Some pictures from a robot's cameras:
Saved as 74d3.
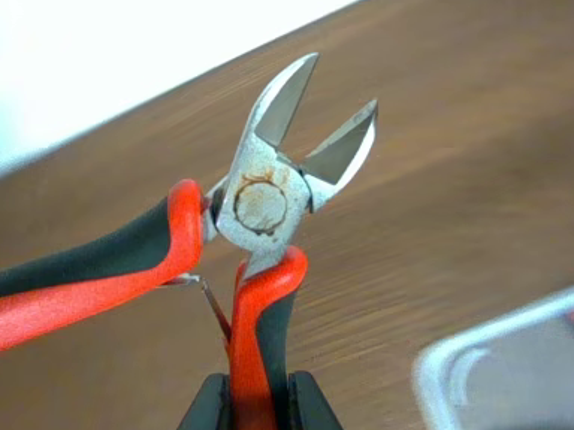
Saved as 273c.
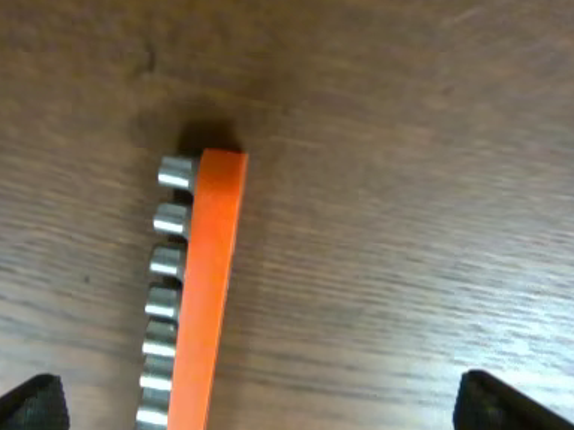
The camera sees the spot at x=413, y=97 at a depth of 4.7 in.
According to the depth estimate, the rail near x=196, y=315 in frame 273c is 4.8 in from the camera.
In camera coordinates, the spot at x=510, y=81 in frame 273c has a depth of 4.7 in.
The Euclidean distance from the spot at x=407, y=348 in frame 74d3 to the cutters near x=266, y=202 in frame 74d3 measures 11.0 in.
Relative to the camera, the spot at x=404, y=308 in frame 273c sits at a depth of 5.7 in.
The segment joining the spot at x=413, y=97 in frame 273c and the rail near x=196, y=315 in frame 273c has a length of 3.0 in.
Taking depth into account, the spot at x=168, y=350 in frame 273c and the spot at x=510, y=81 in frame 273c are 4.4 in apart.
